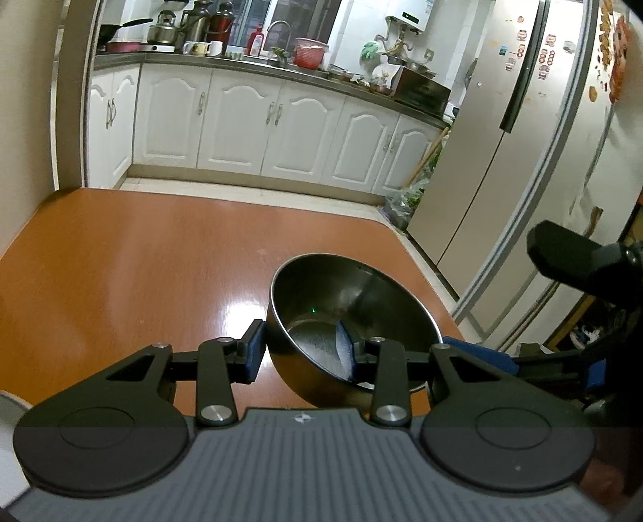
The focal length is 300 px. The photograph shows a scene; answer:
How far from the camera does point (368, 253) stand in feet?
1.303

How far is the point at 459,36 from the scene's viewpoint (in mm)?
1581

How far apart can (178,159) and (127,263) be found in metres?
1.300

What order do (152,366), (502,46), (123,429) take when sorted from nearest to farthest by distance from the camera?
(123,429) → (152,366) → (502,46)

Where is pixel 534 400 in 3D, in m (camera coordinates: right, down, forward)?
(0.059, 0.036, 0.055)

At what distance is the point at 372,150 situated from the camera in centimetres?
163.0

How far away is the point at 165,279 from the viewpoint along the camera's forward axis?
0.260 meters

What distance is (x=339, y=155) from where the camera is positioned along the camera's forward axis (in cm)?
160.1

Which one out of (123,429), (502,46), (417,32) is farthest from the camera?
(417,32)

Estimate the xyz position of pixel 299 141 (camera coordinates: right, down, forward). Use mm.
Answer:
(-39, -634, 1488)

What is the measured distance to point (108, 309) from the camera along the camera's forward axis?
0.699ft

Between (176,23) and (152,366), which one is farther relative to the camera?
(176,23)

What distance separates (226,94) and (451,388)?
1491 mm

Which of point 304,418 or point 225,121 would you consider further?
point 225,121

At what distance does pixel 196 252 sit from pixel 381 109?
1.546m

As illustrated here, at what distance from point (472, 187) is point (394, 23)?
52.81 inches

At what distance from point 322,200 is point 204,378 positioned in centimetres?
169.7

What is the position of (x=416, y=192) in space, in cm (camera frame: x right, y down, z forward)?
(66.1, -42.7, 171.0)

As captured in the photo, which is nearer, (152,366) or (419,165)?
(152,366)

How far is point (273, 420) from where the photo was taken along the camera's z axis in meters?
0.063

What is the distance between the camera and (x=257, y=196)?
155.4cm

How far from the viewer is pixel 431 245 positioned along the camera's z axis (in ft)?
4.841

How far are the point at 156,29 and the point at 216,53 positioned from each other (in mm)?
367
